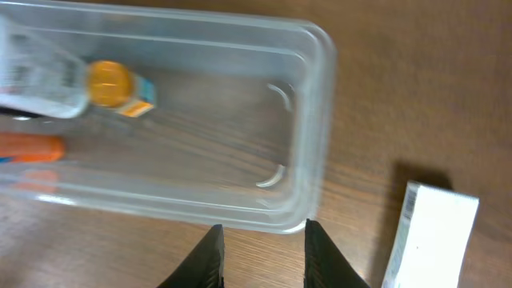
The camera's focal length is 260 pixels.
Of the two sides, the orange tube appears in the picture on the left.
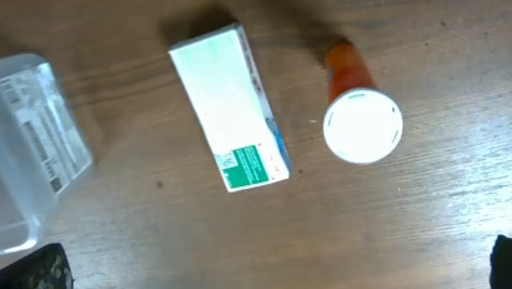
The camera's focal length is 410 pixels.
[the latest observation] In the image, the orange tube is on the right.
